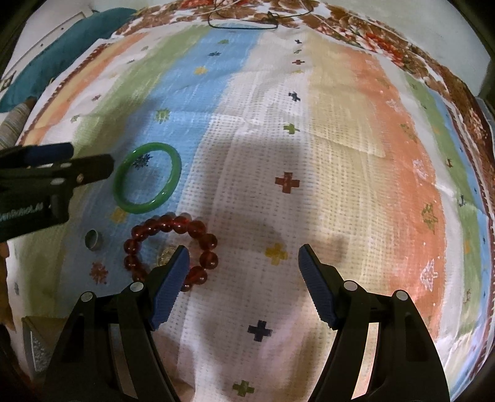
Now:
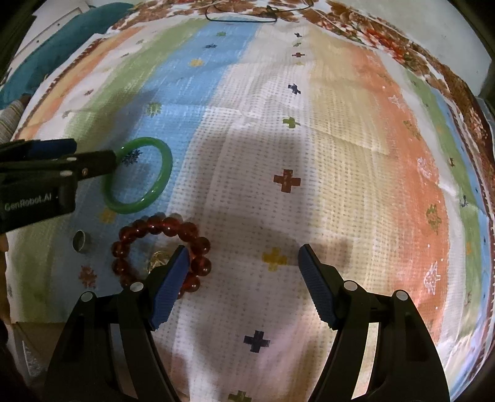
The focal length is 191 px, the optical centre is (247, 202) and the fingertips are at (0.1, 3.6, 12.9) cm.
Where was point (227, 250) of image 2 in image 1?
[232, 246]
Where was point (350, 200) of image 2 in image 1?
[347, 200]
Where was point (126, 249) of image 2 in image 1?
[138, 246]
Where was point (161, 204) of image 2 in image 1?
[171, 205]
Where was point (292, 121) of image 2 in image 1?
[292, 127]
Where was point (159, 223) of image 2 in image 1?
[170, 222]
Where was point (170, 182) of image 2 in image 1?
[180, 184]
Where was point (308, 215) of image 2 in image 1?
[307, 214]
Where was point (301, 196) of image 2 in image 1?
[300, 196]
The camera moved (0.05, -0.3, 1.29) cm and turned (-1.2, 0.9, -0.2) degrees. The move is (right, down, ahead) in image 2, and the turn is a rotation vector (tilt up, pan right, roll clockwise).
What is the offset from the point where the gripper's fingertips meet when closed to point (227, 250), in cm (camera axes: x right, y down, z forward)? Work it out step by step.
Same point in image 1: (232, 246)
Lens distortion: small
Without the rotation = (232, 246) rotated by (1.2, -0.9, 0.2) degrees = (229, 242)
Parallax in y = 242 - 250 = -8 px, too small to triangulate
Depth by eye: about 12.3 cm
Right of the camera = (x - centre x) * depth / focal length = (227 - 247) * 12.3 / 191 = -1.3 cm
Down from the camera = (y - centre y) * depth / focal length = (250 - 202) * 12.3 / 191 = 3.1 cm
From the fingertips = (right, down, depth) - fingertips = (-1.3, 3.1, 12.3) - (0.1, 3.6, 12.9) = (-1.4, -0.5, -0.6) cm
Between the fingers? yes
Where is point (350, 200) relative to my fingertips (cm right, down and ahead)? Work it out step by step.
Same point in image 1: (347, 200)
Lens distortion: too large to triangulate
Depth by eye: about 13.8 cm
Right of the camera: about 8.4 cm
Down from the camera: about -0.1 cm
From the fingertips = (right, down, depth) - fingertips = (8.4, -0.1, 13.8) - (0.1, 3.6, 12.9) = (8.3, -3.7, 0.9) cm
Between the fingers? no
